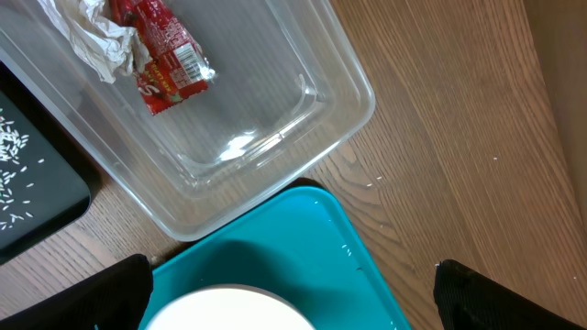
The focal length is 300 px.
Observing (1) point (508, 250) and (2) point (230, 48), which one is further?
(1) point (508, 250)

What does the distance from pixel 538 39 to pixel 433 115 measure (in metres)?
0.157

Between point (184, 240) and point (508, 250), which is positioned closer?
point (184, 240)

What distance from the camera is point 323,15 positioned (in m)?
0.297

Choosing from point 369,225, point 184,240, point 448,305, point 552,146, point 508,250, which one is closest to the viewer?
point 448,305

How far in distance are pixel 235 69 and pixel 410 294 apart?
372 mm

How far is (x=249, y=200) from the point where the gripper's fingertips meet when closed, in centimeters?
23.3

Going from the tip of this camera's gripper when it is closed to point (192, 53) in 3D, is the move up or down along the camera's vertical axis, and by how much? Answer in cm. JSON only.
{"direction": "up", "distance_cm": 13.3}

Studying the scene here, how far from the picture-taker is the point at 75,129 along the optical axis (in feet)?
0.899

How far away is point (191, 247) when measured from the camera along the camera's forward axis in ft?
1.057

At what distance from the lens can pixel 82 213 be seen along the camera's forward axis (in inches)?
11.47

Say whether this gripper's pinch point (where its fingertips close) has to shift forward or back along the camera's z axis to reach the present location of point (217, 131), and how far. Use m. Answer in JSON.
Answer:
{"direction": "forward", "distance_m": 0.209}

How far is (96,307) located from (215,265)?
0.285 m

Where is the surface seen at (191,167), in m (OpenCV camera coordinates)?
(-0.107, 0.001, 0.307)

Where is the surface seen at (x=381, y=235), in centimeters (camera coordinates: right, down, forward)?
(11.0, 8.8, 37.9)

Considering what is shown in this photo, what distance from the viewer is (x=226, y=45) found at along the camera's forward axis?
28.6cm

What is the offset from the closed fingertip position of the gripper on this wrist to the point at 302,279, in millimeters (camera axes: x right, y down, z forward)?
(10, 106, 274)

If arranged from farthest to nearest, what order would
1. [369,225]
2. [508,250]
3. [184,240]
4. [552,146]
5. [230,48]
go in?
[508,250]
[552,146]
[369,225]
[184,240]
[230,48]

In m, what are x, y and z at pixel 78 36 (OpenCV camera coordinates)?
(-0.179, -0.108, 0.243)

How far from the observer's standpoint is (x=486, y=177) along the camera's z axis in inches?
15.35

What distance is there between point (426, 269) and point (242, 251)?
0.255m

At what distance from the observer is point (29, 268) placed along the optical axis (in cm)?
30.3

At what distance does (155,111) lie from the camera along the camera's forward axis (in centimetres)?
26.4

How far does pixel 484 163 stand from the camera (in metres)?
0.384

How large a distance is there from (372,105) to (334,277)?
0.217m

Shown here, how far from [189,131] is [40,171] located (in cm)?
14.3

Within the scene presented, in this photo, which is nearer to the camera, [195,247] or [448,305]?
[448,305]
